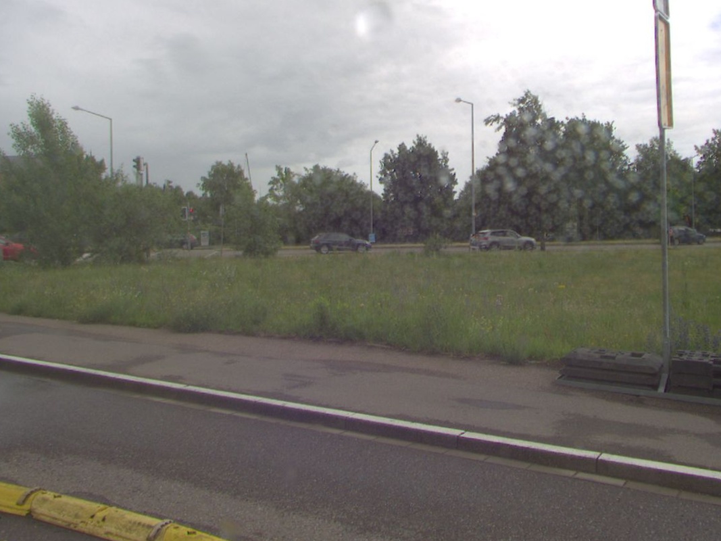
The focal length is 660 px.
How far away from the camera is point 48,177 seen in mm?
23942

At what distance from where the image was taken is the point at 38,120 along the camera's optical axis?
24.9 meters

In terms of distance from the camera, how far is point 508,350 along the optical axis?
7.17 m

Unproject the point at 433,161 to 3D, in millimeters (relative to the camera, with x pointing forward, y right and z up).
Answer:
(66370, 7399, 10541)

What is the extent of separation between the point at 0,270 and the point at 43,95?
21.8 ft

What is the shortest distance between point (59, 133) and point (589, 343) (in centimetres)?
2278

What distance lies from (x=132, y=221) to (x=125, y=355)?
770 inches

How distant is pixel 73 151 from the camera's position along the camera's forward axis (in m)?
25.3

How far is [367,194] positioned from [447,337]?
66887 millimetres

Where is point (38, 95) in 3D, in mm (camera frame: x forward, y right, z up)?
(24840, -11895, 6264)

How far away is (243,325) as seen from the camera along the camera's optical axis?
963cm

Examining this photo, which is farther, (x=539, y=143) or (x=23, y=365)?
(x=539, y=143)

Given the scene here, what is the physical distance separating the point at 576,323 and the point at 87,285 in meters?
11.3

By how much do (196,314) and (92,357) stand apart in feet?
6.21

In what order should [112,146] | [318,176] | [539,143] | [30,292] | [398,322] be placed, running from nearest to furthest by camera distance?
[398,322]
[30,292]
[539,143]
[112,146]
[318,176]

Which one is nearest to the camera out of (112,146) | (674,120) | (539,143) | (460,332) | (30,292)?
(674,120)

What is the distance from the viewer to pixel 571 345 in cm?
752

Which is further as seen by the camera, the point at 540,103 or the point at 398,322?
the point at 540,103

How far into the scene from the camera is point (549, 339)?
682cm

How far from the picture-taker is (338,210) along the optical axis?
66.6 m

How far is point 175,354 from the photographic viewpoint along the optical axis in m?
8.17

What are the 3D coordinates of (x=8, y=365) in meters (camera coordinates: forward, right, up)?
(8.27, -4.23, -1.09)
